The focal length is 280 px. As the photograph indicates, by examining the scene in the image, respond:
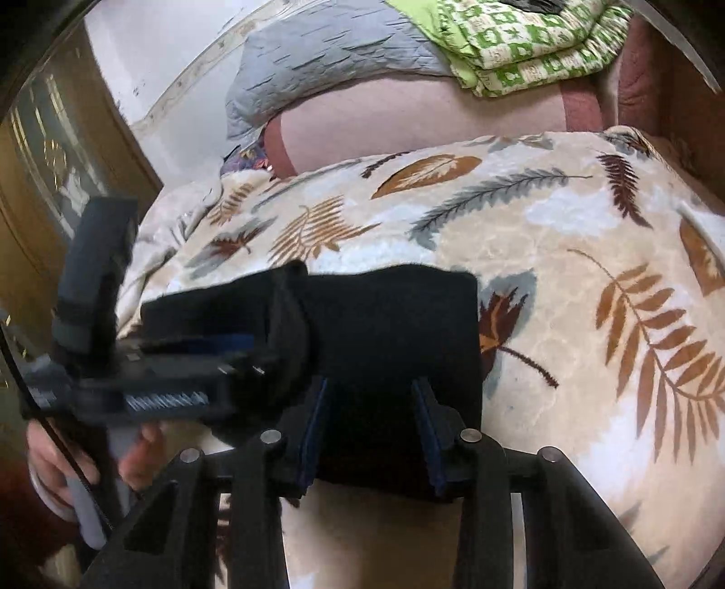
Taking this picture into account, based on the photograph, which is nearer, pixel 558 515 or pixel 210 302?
pixel 558 515

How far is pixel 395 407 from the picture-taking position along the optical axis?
0.427 ft

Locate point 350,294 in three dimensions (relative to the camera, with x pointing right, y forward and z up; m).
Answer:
(-0.012, 0.175, 0.011)

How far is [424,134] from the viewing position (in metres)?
0.460

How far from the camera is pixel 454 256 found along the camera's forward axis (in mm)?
224

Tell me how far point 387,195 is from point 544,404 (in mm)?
303

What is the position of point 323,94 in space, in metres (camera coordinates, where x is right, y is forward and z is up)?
(-0.102, 0.479, 0.486)

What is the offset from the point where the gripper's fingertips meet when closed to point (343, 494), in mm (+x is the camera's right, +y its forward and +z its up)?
(-15, 3, -65)

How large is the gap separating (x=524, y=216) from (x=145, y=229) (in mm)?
864

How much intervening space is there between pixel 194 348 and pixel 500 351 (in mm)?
209

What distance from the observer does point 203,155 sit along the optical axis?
0.950m

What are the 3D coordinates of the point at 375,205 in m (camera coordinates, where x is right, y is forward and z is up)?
(0.008, 0.328, 0.132)

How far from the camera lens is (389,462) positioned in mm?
124

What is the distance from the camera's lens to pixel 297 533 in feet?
0.397

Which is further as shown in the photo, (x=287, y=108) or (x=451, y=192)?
(x=287, y=108)

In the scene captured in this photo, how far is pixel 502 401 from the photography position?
0.139 metres

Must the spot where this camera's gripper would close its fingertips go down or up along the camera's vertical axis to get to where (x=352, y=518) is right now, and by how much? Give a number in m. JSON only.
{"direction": "down", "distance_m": 0.075}

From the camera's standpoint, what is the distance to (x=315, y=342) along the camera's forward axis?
0.162 metres

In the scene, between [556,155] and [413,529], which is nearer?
[413,529]

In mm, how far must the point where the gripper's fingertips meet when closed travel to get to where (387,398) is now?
11

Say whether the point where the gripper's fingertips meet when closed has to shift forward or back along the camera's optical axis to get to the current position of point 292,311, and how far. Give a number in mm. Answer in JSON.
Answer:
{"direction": "forward", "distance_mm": 45}

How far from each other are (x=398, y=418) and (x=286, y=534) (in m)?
0.103

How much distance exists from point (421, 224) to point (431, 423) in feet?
0.735

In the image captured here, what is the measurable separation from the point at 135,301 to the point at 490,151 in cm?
65.2

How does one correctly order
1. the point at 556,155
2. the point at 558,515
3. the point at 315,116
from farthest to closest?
the point at 315,116 → the point at 556,155 → the point at 558,515

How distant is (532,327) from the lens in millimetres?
157

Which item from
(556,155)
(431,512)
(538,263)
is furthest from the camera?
(556,155)
